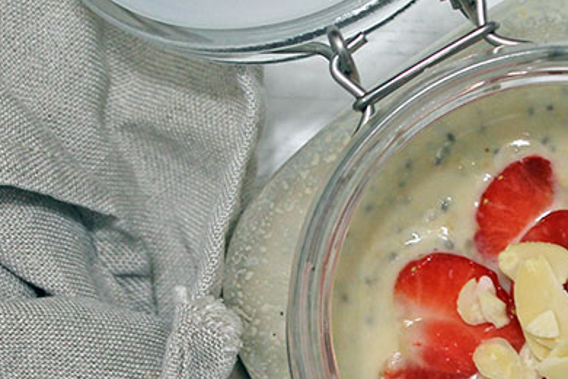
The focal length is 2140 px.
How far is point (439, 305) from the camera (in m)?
0.39
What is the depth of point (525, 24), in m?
0.40
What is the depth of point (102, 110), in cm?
42.3
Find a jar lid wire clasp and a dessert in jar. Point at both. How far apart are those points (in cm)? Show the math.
Jar lid wire clasp: pixel (456, 44), depth ~ 38.1 cm
Dessert in jar: pixel (558, 317), depth ~ 38.4 cm
Offset across the image ~ 5.2 cm
Depth offset = 38.4 - 38.1 = 0.3 cm
Total distance = sqrt(offset across the image**2 + depth offset**2) = sqrt(5.2**2 + 0.3**2) = 5.2 cm
